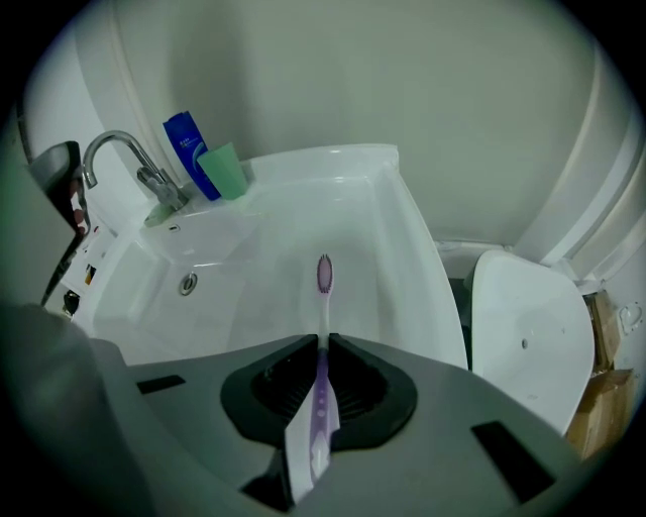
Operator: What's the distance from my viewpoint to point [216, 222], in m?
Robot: Close to 0.278 m.
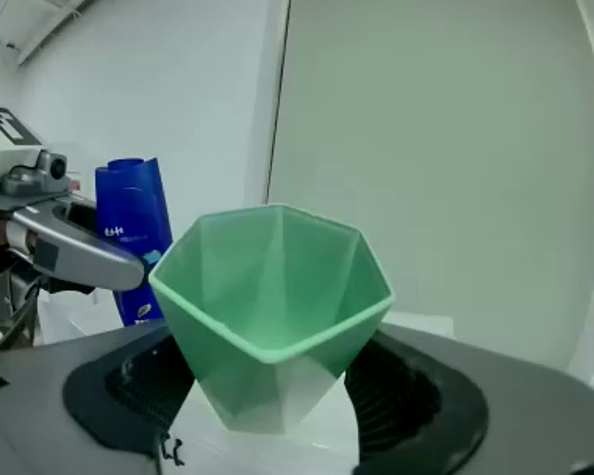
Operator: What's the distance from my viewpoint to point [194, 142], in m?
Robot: Close to 0.836 m.
